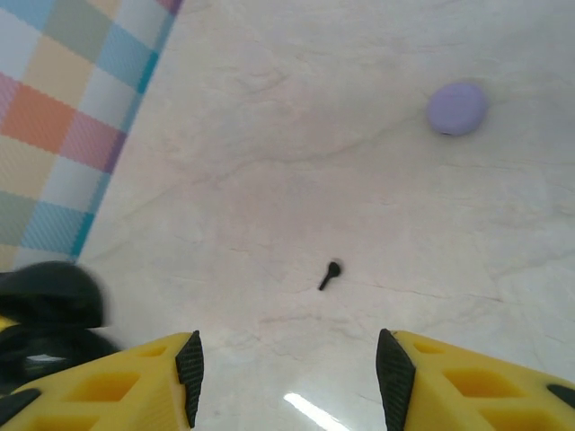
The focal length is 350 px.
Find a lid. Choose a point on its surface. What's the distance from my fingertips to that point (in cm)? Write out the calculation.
Where the fingertips would meet: at (288, 349), depth ~ 9.3 cm
Lid: at (47, 294), depth ~ 10.9 cm
Forward = object depth - fingertip depth = 10.9 - 9.3 = 1.6 cm
Right of the fingertips ~ -7.5 cm
Down from the fingertips ~ -1.1 cm
Straight-line distance = sqrt(forward**2 + right**2 + down**2) = sqrt(1.6**2 + (-7.5)**2 + (-1.1)**2) = 7.7 cm
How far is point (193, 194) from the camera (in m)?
0.508
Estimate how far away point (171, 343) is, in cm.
8.1
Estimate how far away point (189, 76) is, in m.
0.587
